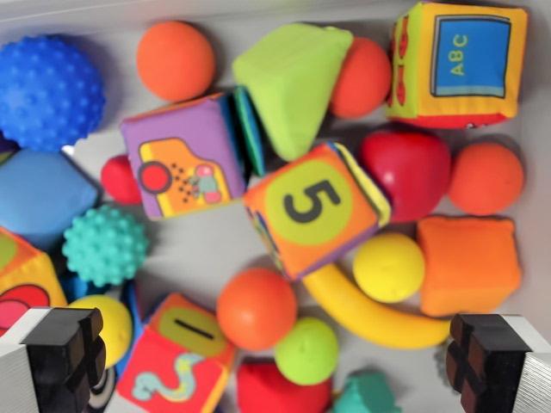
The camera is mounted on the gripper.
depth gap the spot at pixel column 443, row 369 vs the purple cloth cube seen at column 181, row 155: 14.3 cm
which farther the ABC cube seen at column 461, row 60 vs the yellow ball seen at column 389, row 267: the yellow ball
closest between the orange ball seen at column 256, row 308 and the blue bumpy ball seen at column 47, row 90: the blue bumpy ball
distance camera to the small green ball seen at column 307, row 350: 39.0 cm
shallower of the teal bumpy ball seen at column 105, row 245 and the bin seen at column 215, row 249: the teal bumpy ball
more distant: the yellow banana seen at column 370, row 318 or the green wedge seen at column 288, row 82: the yellow banana
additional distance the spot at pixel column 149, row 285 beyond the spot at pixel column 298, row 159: 10.8 cm
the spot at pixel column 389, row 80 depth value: 33.3 cm
